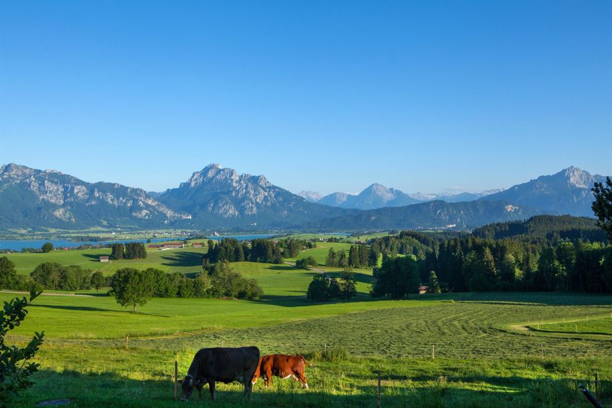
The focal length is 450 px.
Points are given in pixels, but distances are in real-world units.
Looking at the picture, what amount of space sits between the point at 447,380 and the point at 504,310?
2363 inches

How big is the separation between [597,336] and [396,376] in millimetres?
36213

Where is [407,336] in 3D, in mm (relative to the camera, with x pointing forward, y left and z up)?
(51688, -11696, -15197)

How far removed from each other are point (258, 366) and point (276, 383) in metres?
1.67

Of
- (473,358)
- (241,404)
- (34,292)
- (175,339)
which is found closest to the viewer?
(34,292)

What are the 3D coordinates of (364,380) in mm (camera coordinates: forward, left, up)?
(24172, -3131, -9518)

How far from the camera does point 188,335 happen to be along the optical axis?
54531 millimetres

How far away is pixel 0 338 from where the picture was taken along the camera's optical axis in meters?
8.03

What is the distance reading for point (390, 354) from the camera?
38.3 m

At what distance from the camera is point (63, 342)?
4334cm

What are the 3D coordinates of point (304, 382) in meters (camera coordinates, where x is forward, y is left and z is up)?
(21.34, 0.06, -8.50)

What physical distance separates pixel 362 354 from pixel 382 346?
248 inches

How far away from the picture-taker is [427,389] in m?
21.4

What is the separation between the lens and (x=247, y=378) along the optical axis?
60.6ft

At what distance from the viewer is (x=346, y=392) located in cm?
1988

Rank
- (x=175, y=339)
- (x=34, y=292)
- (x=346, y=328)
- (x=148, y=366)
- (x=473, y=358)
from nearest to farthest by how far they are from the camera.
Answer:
(x=34, y=292) < (x=148, y=366) < (x=473, y=358) < (x=175, y=339) < (x=346, y=328)

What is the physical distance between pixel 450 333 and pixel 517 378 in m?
28.9

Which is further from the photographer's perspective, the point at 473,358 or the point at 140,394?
the point at 473,358

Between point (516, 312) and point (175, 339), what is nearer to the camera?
point (175, 339)

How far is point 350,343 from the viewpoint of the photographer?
45938 mm

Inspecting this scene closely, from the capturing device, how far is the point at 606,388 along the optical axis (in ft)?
64.2

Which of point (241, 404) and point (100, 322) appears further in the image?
point (100, 322)

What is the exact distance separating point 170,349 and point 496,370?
26302 millimetres
